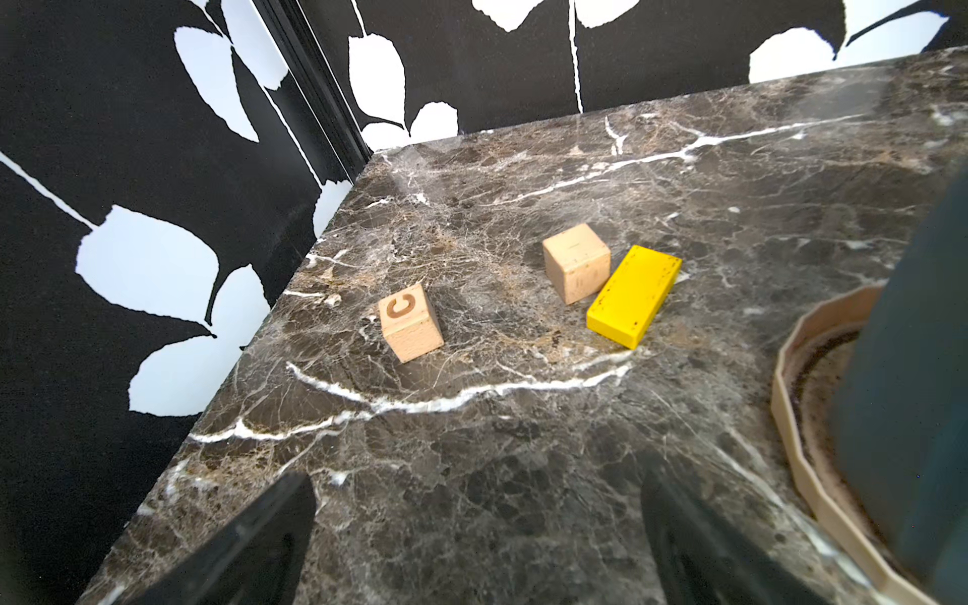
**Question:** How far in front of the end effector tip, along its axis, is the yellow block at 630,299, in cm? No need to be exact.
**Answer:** 10cm in the pointing direction.

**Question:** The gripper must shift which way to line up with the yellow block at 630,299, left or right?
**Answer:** Right, judging by the image.

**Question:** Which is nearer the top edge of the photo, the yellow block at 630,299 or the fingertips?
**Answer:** The yellow block at 630,299 is closer to the top edge than the fingertips.

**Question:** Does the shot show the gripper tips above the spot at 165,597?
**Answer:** Yes.

